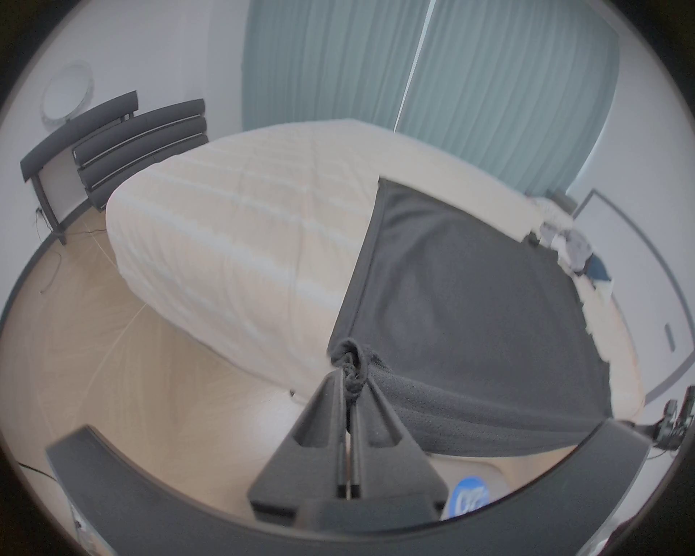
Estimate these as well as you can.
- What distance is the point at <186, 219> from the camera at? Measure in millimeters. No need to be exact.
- 180 mm
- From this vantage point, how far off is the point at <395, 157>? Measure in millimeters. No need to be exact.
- 512 mm
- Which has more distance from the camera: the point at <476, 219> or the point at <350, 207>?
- the point at <476, 219>
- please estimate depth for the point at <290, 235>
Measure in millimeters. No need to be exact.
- 198 mm
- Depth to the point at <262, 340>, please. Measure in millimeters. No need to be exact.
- 190 mm
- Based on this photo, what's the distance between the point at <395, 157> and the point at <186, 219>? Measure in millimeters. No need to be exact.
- 571 mm
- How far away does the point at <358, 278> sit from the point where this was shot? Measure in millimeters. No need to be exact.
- 182 mm
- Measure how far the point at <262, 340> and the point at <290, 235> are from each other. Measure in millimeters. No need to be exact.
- 119 mm
